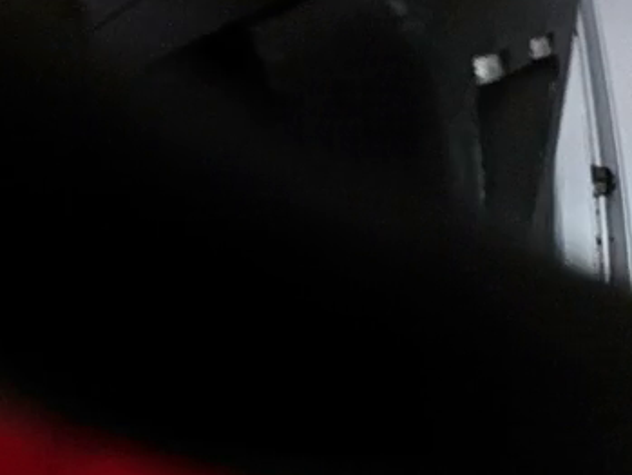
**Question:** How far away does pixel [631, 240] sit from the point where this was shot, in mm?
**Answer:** Depth: 140mm.

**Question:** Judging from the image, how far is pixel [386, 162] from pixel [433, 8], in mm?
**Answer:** ~18mm

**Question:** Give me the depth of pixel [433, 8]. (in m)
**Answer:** Looks like 0.059m.

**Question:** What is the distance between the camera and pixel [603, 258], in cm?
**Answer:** I'd estimate 14.0cm.

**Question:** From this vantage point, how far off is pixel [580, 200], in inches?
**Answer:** It's roughly 5.8in from the lens.

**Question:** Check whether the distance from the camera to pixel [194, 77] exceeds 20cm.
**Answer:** Nope.

